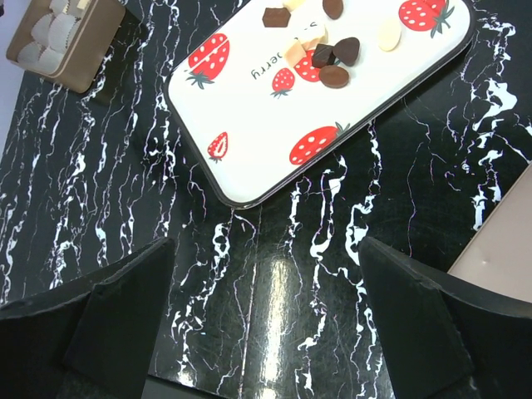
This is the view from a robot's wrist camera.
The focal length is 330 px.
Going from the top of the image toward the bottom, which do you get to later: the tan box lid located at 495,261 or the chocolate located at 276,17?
the tan box lid
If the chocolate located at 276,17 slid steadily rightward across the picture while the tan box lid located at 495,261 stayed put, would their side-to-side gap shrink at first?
yes
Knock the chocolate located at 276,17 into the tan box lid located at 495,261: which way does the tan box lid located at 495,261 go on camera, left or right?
right
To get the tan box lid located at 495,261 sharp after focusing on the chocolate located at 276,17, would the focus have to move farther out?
no
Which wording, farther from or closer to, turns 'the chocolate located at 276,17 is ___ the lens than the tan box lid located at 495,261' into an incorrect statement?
closer to
